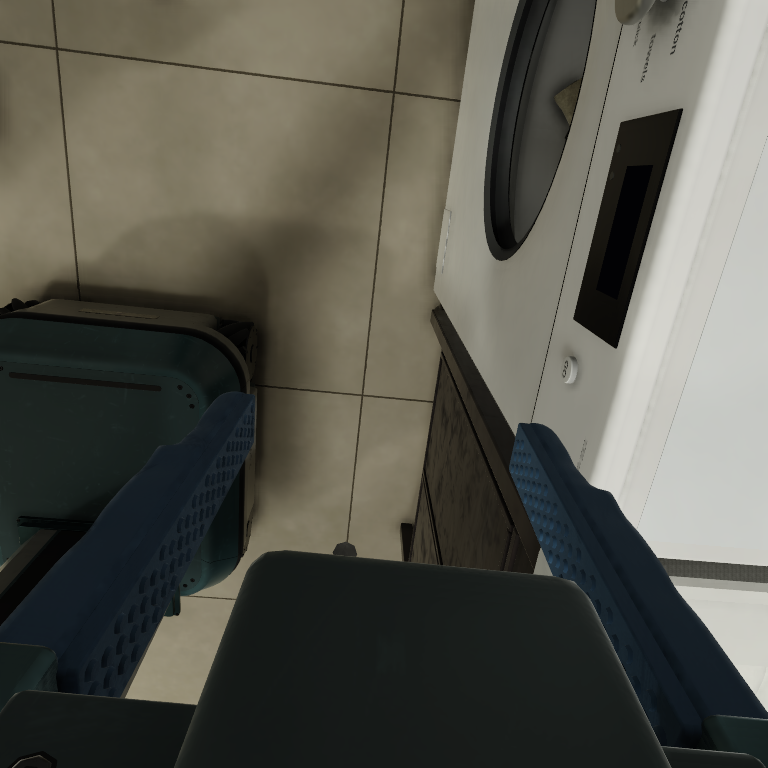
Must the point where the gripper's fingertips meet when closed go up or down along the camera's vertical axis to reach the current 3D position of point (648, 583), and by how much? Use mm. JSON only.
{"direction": "down", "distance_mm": 22}

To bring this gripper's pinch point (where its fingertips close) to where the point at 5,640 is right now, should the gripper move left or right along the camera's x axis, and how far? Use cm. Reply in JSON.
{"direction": "left", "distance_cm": 5.2}

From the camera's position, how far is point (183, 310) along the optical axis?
110.8 centimetres

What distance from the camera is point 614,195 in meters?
0.31

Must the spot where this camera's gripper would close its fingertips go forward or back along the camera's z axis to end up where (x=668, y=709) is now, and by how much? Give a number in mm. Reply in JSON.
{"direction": "back", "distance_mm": 92}

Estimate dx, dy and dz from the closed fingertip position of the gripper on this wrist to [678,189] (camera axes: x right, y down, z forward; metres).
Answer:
(0.140, -0.108, 0.087)

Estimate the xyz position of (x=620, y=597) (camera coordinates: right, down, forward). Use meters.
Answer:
(0.042, 0.038, 0.096)

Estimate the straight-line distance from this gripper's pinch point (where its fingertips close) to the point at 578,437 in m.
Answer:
0.21

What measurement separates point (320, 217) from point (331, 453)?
52.1cm

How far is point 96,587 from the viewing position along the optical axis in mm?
83

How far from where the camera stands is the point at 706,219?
10.14 inches

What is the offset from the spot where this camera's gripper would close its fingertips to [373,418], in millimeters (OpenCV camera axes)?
(-24, 63, 1038)

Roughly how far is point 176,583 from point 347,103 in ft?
3.39

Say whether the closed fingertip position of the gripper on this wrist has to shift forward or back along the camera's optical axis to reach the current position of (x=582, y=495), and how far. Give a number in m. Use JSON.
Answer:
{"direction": "back", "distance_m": 0.042}

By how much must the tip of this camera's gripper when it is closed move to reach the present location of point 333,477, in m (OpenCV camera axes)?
(-0.119, 0.204, 1.090)

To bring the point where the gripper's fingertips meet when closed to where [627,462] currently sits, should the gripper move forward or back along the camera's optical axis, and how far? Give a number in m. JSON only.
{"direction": "forward", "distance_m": 0.136}

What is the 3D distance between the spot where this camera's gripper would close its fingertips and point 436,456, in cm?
75.3

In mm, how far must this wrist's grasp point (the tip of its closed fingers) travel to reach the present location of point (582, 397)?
207

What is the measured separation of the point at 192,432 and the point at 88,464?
0.94 metres

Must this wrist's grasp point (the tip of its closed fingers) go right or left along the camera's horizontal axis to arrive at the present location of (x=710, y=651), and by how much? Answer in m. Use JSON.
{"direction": "right", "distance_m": 0.052}
